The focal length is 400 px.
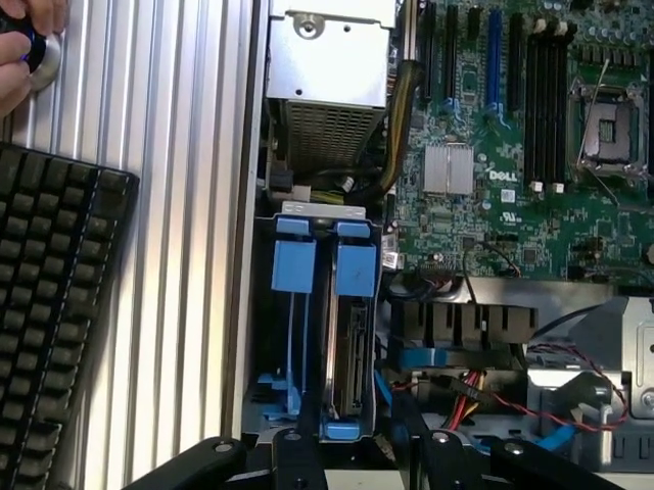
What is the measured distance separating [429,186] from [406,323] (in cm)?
13.3

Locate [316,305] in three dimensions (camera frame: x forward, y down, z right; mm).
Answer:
(241, 33, -6)

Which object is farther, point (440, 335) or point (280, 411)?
point (440, 335)

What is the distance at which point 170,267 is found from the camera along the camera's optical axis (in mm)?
359

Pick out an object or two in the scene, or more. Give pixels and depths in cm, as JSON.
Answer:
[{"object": "disk", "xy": [353, 357], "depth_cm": 21.6}]

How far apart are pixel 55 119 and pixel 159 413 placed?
0.28 metres

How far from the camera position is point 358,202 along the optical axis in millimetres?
283

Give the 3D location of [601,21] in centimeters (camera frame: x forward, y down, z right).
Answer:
(37.8, -21.6, 26.1)

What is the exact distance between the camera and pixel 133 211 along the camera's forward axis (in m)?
0.36

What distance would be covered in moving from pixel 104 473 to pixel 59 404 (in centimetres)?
8.1

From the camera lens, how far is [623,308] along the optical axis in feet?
0.93

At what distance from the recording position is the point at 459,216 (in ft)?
1.17

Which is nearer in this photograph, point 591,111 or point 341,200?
point 341,200

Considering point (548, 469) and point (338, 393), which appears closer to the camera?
point (548, 469)

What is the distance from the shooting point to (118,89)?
1.184ft

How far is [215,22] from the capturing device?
372mm

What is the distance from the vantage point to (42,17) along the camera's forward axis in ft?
1.07

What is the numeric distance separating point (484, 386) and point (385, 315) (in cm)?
10.6
